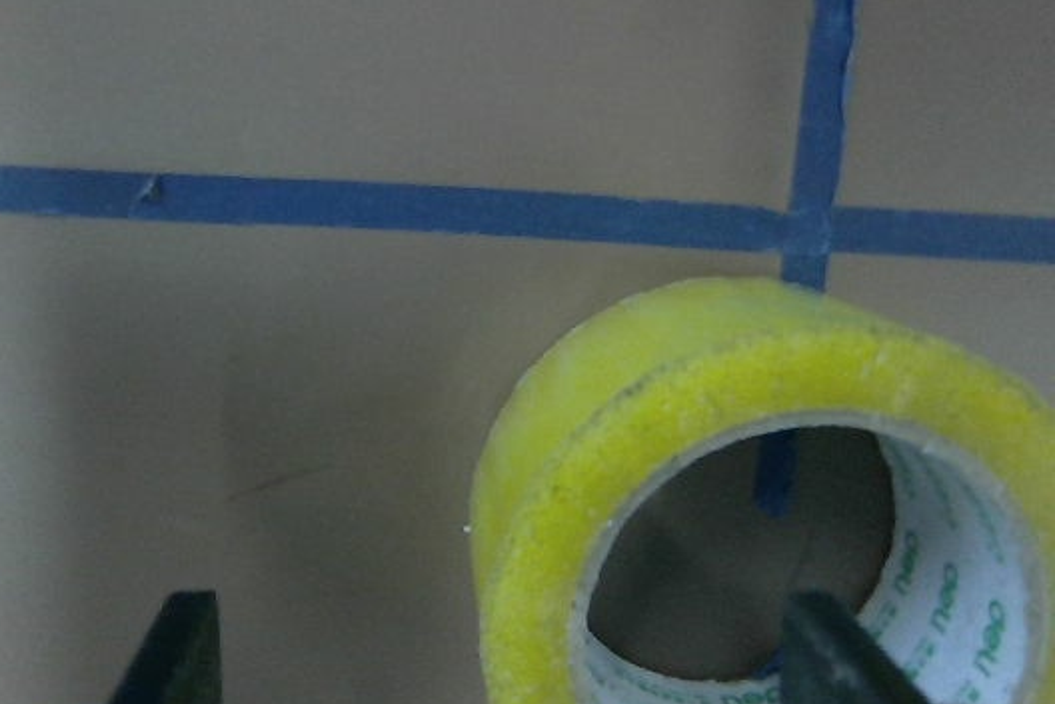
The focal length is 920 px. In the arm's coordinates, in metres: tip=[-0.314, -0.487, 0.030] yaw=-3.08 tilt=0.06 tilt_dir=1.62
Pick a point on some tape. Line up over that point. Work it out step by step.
Tape: pixel (692, 369)
Where the gripper would land: (492, 615)
Gap right in the image ≈ 0.028 m
Gap up in the image ≈ 0.048 m
Image right, in the arm's axes = (cos(yaw), sin(yaw)) = (cos(-3.08), sin(-3.08)) = (-0.998, -0.062)
Image up, in the arm's axes = (-sin(yaw), cos(yaw)) = (0.062, -0.998)
Move = gap right * image right + gap up * image up = 0.028 * (-0.998, -0.062) + 0.048 * (0.062, -0.998) = (-0.025, -0.050) m
Goal = tip + move = (-0.314, -0.487) + (-0.025, -0.050) = (-0.339, -0.537) m
Distance to move = sqrt((-0.025)^2 + (-0.050)^2) = 0.056 m
Already lined up (within 0.02 m)? 0.056 >= 0.02, so no
